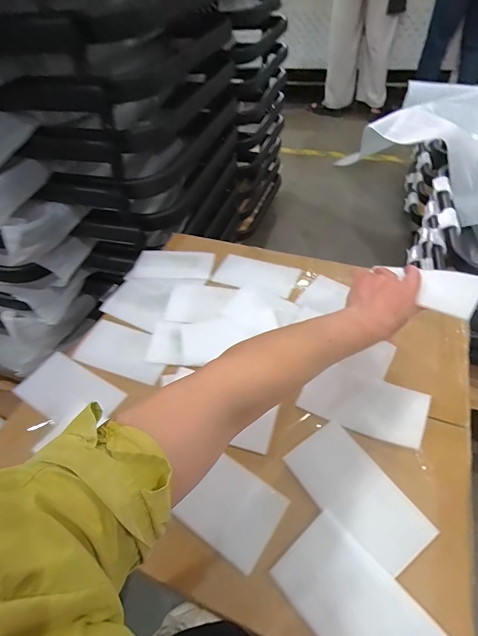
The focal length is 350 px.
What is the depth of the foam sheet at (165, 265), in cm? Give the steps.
Opposite edges: (133, 265), (213, 266)
Actual size ≈ 14.5 cm
Apparent size = √((213 − 133)² + (266 − 265)²) = 80 px
Depth = focal length × actual size / apparent size = 350 × 14.5 / 80 = 63.4 cm
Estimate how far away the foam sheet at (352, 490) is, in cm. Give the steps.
Opposite edges: (305, 439), (416, 557)
Actual size ≈ 16.8 cm
Apparent size = √((416 − 305)² + (557 − 439)²) = 162 px
Depth = focal length × actual size / apparent size = 350 × 16.8 / 162 = 36.3 cm
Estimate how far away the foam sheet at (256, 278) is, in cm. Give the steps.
Opposite edges: (218, 267), (295, 284)
Actual size ≈ 13.7 cm
Apparent size = √((295 − 218)² + (284 − 267)²) = 79 px
Depth = focal length × actual size / apparent size = 350 × 13.7 / 79 = 60.7 cm
